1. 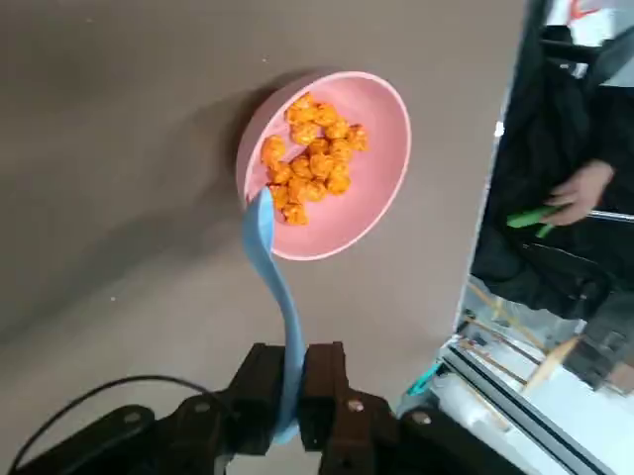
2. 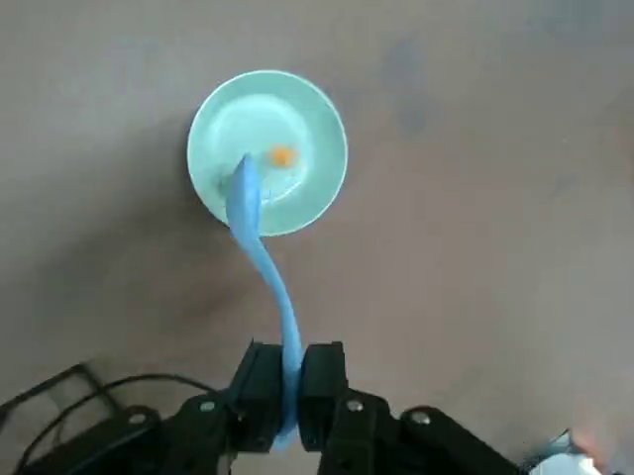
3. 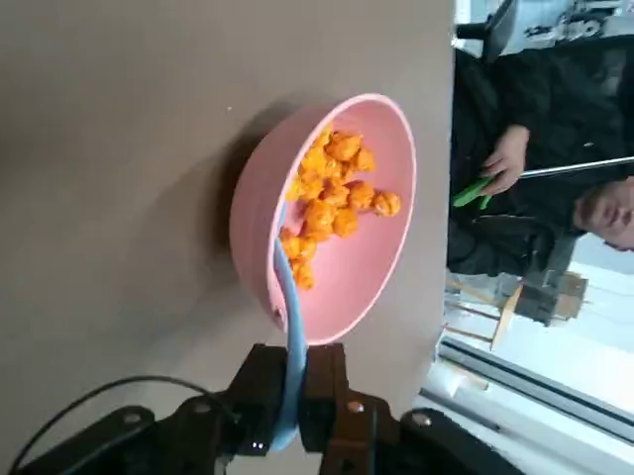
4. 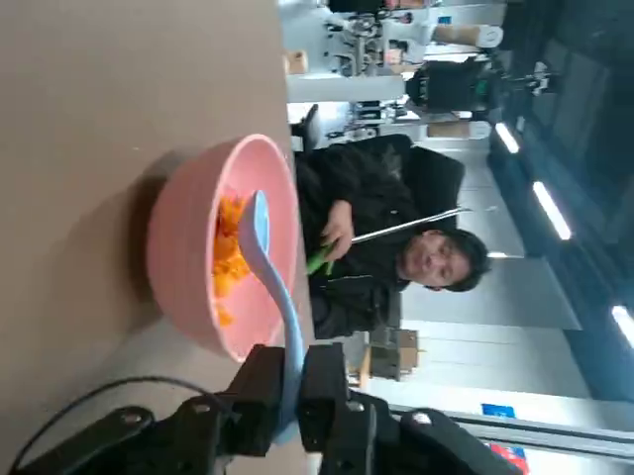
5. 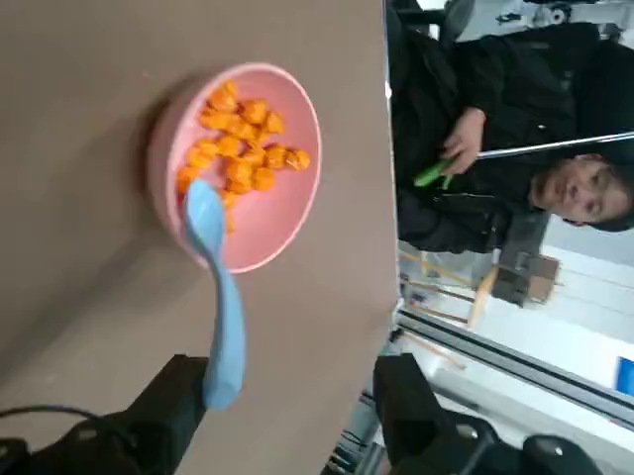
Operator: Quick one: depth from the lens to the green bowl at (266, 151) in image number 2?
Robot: approximately 317 mm
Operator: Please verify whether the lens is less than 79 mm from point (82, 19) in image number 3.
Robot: no
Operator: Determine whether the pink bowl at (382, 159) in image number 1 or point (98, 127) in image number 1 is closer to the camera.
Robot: point (98, 127) in image number 1
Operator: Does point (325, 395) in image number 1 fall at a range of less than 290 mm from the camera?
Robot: yes
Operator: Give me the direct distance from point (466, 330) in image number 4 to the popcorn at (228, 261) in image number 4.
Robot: approximately 5369 mm
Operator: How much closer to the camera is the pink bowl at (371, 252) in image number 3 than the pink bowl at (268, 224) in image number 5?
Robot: 40 mm
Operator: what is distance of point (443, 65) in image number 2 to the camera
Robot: approximately 359 mm
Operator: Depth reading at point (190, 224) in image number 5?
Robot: approximately 214 mm
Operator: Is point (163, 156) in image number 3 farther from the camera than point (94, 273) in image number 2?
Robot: no
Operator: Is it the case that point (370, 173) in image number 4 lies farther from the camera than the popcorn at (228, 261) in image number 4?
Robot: yes
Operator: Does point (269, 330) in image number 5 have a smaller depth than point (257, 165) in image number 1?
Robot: no
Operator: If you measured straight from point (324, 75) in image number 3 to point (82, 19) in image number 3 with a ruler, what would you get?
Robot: approximately 143 mm
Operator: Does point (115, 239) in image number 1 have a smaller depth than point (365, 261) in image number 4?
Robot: yes
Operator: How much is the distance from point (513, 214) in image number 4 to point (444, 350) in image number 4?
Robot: approximately 3344 mm
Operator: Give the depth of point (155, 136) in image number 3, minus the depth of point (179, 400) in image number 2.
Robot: -199 mm
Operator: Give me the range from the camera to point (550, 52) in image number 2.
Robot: approximately 398 mm
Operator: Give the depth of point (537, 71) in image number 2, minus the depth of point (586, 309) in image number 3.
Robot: -3740 mm
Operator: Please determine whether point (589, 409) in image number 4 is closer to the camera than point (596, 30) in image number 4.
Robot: yes
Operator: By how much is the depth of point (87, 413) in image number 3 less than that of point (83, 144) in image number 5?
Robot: 40 mm
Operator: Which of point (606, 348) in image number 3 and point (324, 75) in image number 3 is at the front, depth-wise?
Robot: point (324, 75) in image number 3
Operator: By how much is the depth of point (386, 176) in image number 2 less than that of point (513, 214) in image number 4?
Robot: 6497 mm
